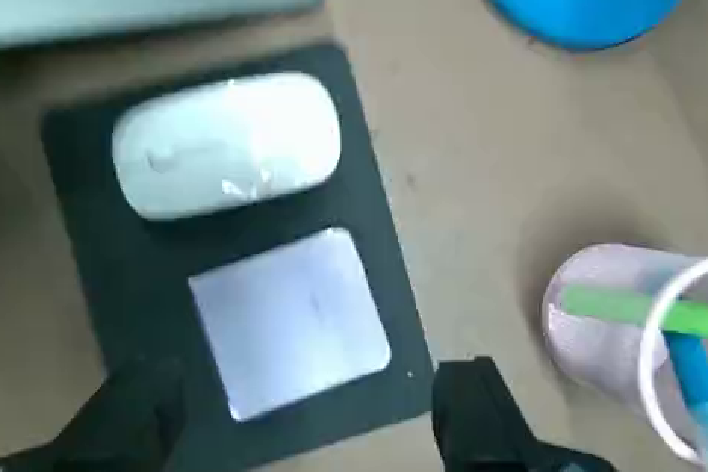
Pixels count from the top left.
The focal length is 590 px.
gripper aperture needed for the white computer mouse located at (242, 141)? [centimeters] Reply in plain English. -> It measures about 5.9 centimetres.
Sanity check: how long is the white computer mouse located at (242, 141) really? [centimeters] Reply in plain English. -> Somewhere around 11.1 centimetres.
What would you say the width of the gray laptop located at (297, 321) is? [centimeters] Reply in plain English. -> Maybe 8.8 centimetres.
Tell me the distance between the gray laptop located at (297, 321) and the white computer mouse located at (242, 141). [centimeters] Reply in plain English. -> 9.8 centimetres
